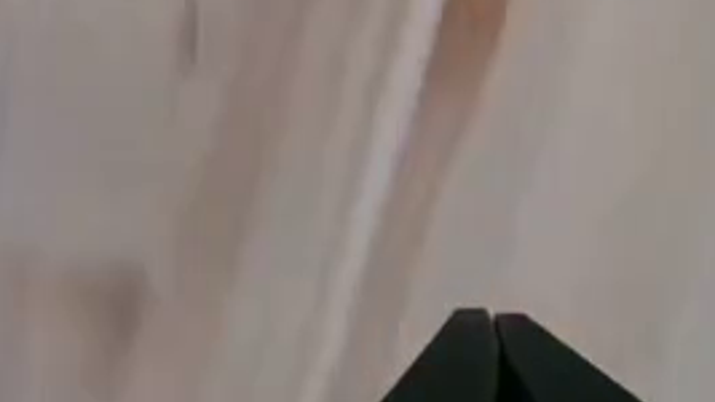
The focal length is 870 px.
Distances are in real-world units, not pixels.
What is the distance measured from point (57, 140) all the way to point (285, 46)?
0.051 meters

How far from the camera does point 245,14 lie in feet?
0.608

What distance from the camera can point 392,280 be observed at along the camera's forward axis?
8.06 inches

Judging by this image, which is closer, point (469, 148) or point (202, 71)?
point (202, 71)

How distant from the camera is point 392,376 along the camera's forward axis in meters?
0.208

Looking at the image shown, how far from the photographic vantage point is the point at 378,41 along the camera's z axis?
196 millimetres

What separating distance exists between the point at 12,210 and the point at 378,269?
3.14 inches

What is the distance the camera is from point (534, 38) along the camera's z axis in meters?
0.210

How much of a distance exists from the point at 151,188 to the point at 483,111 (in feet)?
0.261

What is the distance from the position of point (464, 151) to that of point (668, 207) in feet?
0.210

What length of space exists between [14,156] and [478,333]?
11.4cm

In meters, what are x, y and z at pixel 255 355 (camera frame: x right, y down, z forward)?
(-0.022, 0.034, 0.195)

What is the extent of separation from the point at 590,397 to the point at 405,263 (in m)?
0.127

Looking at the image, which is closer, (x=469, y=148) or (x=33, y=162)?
(x=33, y=162)

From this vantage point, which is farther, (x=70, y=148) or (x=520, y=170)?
(x=520, y=170)

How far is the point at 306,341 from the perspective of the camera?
199 mm

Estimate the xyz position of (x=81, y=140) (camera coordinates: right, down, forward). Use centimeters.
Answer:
(-5.5, -1.2, 17.7)

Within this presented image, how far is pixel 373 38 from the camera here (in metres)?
0.196

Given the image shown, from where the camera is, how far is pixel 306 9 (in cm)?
19.0

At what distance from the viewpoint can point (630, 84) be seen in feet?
0.726

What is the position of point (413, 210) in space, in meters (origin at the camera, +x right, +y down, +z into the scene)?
(0.014, 0.002, 0.205)
